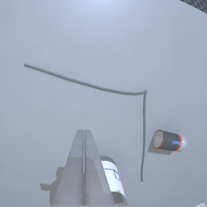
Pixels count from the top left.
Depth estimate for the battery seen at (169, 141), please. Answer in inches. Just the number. 8.3
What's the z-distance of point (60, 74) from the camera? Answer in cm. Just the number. 19.3
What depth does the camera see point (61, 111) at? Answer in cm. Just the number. 20.7
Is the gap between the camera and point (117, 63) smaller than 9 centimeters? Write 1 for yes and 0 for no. 0
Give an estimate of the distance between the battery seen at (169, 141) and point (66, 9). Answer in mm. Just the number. 264
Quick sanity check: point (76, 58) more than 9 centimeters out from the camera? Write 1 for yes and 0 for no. 1
